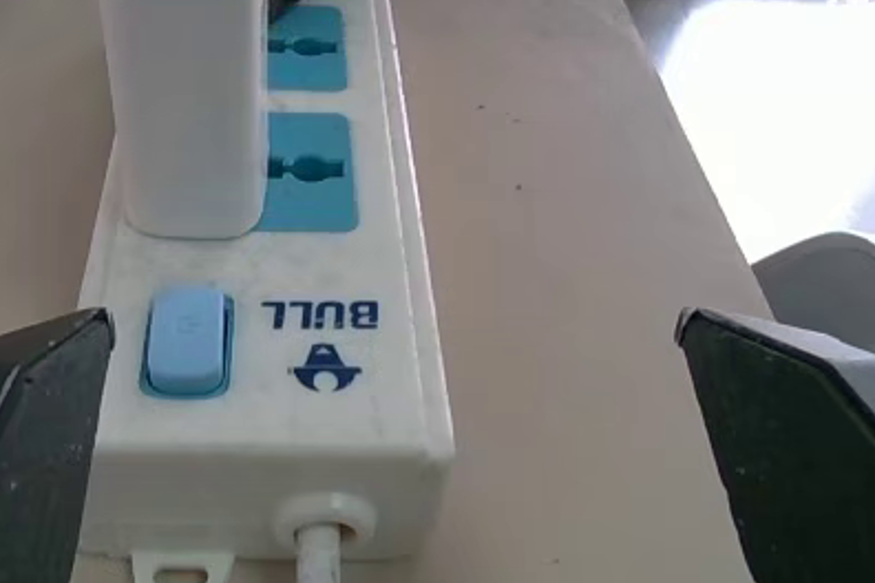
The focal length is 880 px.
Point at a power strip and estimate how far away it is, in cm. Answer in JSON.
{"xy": [323, 427], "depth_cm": 12.4}
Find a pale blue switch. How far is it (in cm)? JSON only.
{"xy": [186, 350], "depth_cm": 12.8}
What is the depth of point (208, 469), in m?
0.12
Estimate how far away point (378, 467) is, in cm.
12.4
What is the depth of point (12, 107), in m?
0.22
